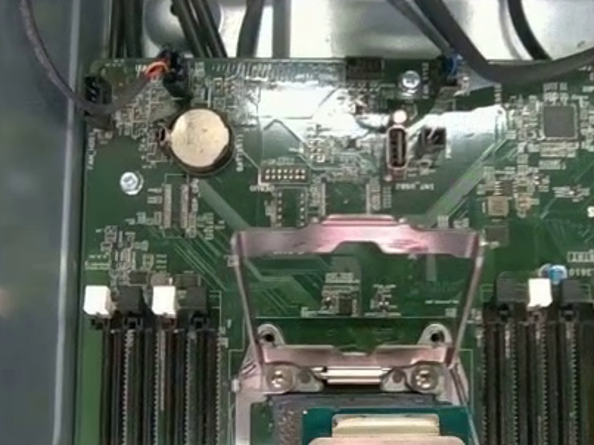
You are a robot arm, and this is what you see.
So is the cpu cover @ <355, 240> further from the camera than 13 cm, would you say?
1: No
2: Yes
2

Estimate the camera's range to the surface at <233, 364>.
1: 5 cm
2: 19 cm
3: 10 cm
2

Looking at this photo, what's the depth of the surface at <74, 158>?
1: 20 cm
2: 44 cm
1

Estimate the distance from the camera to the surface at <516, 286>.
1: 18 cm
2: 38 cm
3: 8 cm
1

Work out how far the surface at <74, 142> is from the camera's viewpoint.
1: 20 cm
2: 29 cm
1

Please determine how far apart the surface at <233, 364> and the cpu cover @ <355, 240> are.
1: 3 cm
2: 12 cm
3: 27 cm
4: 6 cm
4

